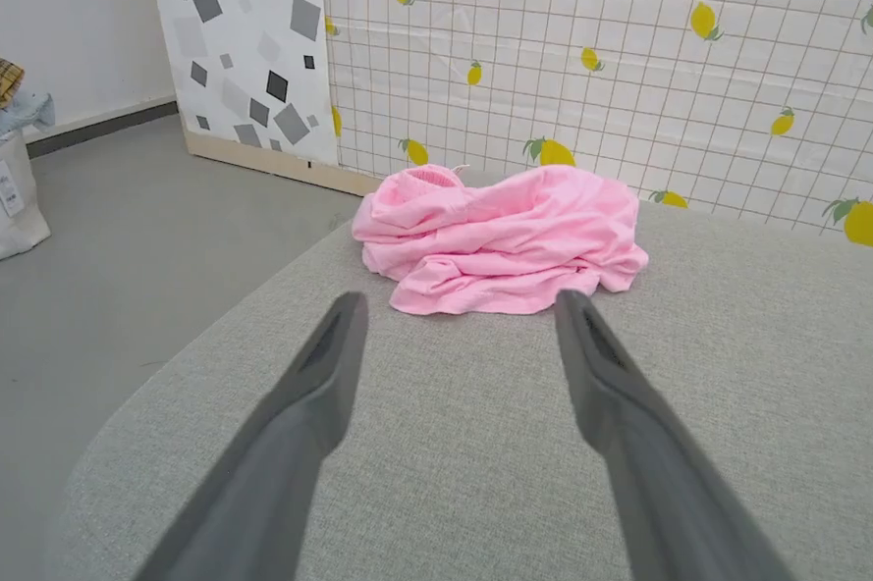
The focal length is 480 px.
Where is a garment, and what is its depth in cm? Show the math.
Pixel: (485, 248)
Edges: (355, 239), (633, 239)
Apparent span = 633 - 355 = 278 px
Actual span: about 20.6 cm
Depth = focal length * actual span / apparent span = 480 * 20.6 / 278 = 35.6 cm
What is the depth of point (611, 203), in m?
0.349
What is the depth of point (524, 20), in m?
0.905
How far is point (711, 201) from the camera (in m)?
0.931
